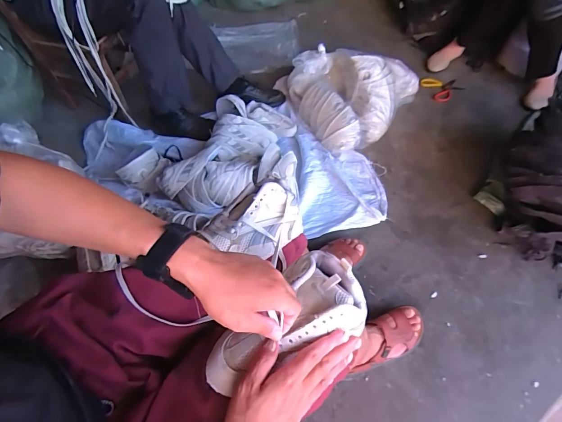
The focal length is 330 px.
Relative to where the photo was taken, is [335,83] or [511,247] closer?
[511,247]

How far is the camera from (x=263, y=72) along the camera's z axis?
4.420 feet

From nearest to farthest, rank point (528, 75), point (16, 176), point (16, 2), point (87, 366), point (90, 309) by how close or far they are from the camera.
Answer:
point (16, 176)
point (87, 366)
point (90, 309)
point (16, 2)
point (528, 75)

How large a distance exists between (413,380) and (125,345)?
67.6cm

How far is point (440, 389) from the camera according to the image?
2.547 ft

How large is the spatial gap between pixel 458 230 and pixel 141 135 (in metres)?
1.08

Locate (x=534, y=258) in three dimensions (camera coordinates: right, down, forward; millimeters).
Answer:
(729, 136, 943)

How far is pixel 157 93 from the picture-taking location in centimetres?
102.2

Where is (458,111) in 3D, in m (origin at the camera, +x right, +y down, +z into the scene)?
(0.684, -0.384, 1.268)

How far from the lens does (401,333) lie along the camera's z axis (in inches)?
31.10

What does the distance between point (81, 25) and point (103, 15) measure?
0.278 feet

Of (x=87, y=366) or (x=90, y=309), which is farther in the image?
(x=90, y=309)

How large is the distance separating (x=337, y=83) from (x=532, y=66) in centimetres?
73.7

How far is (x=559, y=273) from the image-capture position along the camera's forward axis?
36.19 inches

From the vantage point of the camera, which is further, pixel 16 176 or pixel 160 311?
pixel 160 311

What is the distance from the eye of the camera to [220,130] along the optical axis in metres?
1.06

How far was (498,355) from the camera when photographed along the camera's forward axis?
81.7 cm

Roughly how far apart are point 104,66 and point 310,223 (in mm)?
812

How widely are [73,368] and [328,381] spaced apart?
0.30 metres

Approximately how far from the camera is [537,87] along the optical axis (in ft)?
4.14

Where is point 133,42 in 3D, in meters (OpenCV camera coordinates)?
(-0.410, -0.468, 0.913)

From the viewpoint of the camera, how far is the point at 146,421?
36.4 centimetres

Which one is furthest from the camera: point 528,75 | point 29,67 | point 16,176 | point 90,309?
point 528,75
